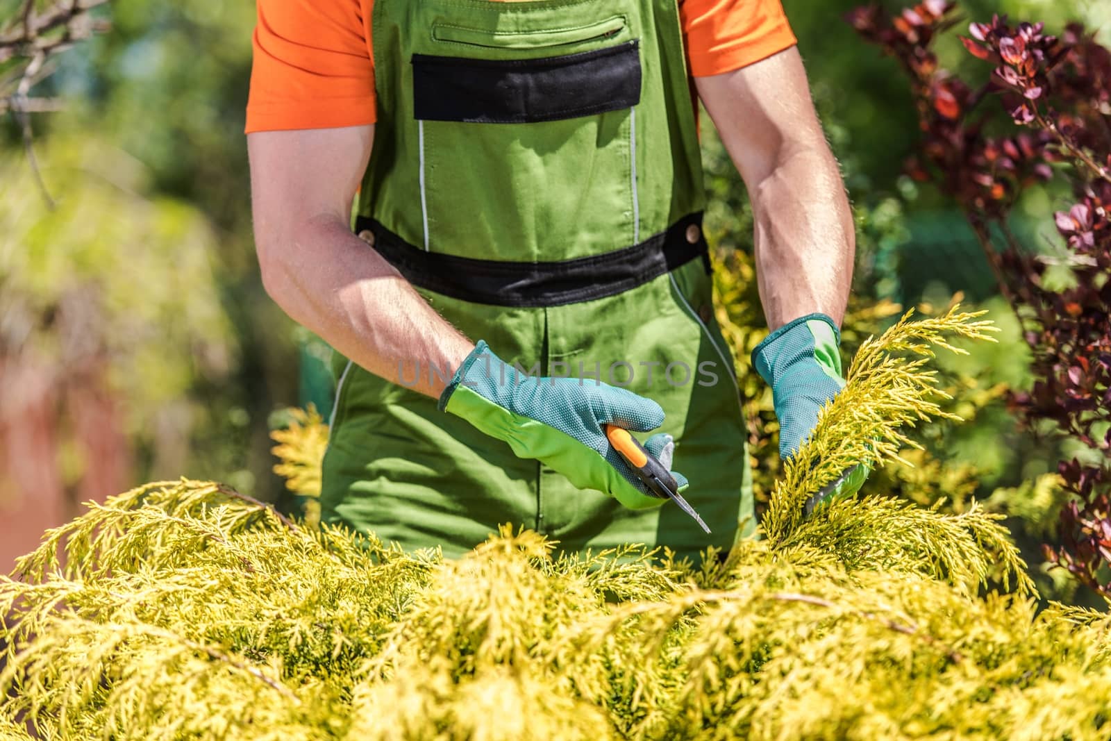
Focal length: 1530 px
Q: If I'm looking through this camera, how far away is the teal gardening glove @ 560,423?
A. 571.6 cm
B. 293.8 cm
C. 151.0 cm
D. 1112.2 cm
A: C.
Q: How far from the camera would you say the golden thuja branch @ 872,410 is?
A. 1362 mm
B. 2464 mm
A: A.
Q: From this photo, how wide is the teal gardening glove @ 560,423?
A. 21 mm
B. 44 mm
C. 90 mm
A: C.
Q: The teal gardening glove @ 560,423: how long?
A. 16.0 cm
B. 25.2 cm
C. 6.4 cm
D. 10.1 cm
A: B.
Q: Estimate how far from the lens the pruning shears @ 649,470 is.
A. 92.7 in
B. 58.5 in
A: B.
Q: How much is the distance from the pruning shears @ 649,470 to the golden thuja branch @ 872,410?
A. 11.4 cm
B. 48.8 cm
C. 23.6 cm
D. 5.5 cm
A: C.
